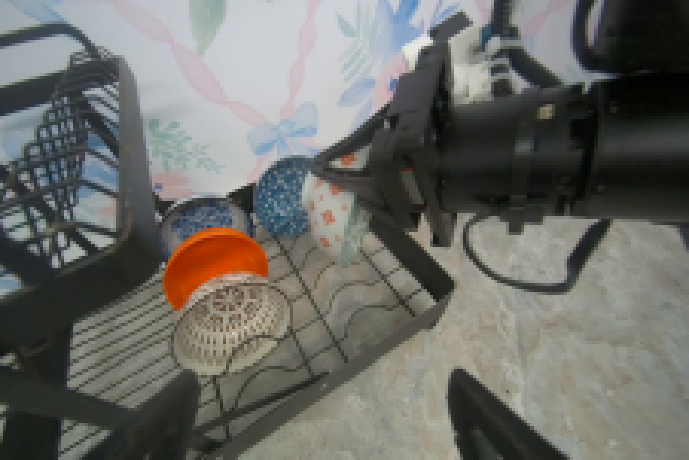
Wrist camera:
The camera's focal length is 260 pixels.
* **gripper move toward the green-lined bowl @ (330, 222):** 0.7 centimetres right, 0.8 centimetres up, 12.0 centimetres forward.
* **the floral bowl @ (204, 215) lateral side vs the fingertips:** Left.
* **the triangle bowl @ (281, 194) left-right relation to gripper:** Left.
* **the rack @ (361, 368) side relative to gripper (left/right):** Right.
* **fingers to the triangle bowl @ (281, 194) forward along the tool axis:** 33.4 centimetres.
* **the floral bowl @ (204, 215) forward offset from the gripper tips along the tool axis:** 28.1 centimetres.
